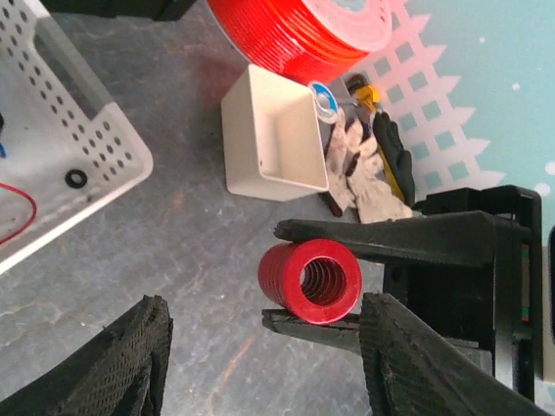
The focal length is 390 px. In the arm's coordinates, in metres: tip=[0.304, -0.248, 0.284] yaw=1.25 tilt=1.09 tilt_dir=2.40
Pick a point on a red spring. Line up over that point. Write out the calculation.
Red spring: pixel (313, 277)
Where the gripper would land: (49, 394)
Error right in the image ≈ 0.044 m
Error up in the image ≈ 0.035 m
Image right, in the arm's axes = (cos(yaw), sin(yaw)) = (cos(1.25), sin(1.25)) = (0.315, 0.949)
Image up, in the arm's axes = (-sin(yaw), cos(yaw)) = (-0.949, 0.315)
Move = error right · image right + error up · image up = 0.044 · (0.315, 0.949) + 0.035 · (-0.949, 0.315) = (-0.019, 0.053) m
New position = tip + move = (0.304, -0.248) + (-0.019, 0.053) = (0.285, -0.195) m
Length of the move = √((-0.019)² + 0.053²) = 0.056 m
Already lined up (within 0.02 m)? 0.056 ≥ 0.02, so no
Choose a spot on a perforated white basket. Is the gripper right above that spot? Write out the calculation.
Perforated white basket: pixel (50, 137)
Where the gripper would land: (49, 394)
Error right in the image ≈ -0.055 m
Error up in the image ≈ 0.207 m
Image right, in the arm's axes = (cos(yaw), sin(yaw)) = (cos(1.25), sin(1.25)) = (0.315, 0.949)
Image up, in the arm's axes = (-sin(yaw), cos(yaw)) = (-0.949, 0.315)
Move = error right · image right + error up · image up = -0.055 · (0.315, 0.949) + 0.207 · (-0.949, 0.315) = (-0.214, 0.013) m
New position = tip + move = (0.304, -0.248) + (-0.214, 0.013) = (0.090, -0.235) m
Length of the move = √((-0.214)² + 0.013²) = 0.214 m
Lined up (within 0.02 m)? 0.214 ≥ 0.02, so no
